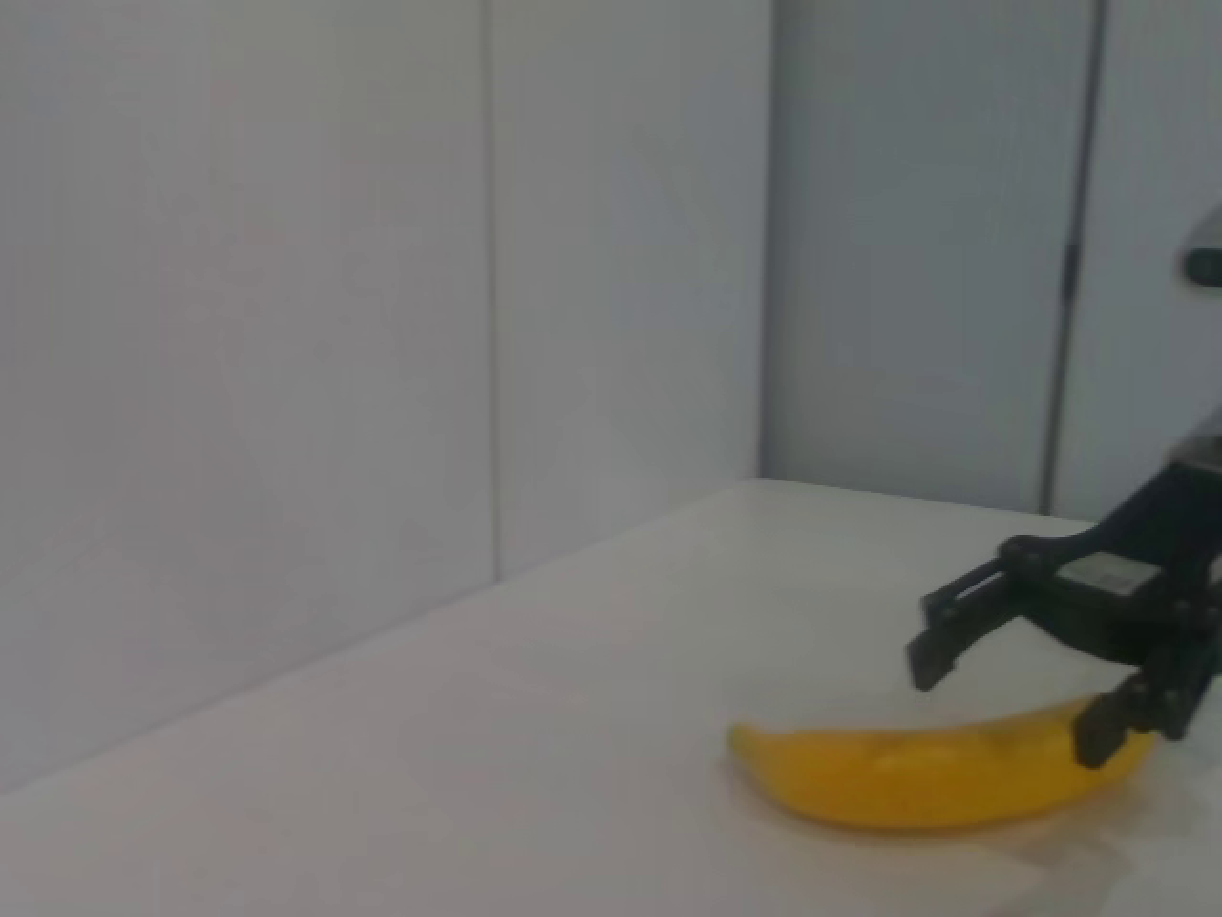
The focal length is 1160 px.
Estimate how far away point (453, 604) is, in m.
0.704
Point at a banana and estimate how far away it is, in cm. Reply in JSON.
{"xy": [898, 780], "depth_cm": 45.4}
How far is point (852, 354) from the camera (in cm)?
98.0
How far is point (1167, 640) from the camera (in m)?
0.421
